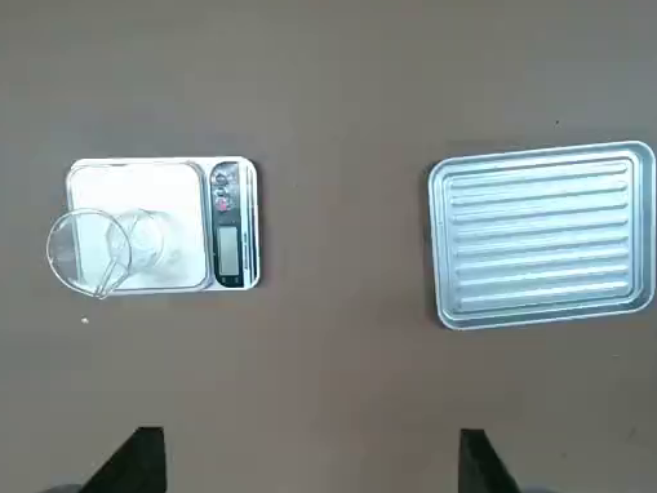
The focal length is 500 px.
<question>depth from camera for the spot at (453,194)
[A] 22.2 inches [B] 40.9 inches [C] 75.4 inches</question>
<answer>[A] 22.2 inches</answer>
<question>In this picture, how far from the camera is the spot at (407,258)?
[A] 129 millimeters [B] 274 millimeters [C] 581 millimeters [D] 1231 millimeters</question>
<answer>[C] 581 millimeters</answer>
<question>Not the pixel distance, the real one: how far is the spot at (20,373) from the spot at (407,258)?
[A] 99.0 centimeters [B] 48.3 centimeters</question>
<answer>[B] 48.3 centimeters</answer>
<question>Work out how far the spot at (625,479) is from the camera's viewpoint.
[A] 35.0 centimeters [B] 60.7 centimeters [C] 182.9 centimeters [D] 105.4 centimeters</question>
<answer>[B] 60.7 centimeters</answer>
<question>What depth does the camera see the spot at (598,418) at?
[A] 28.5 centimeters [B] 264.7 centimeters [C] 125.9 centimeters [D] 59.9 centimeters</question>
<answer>[D] 59.9 centimeters</answer>
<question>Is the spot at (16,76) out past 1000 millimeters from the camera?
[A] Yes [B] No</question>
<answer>[B] No</answer>
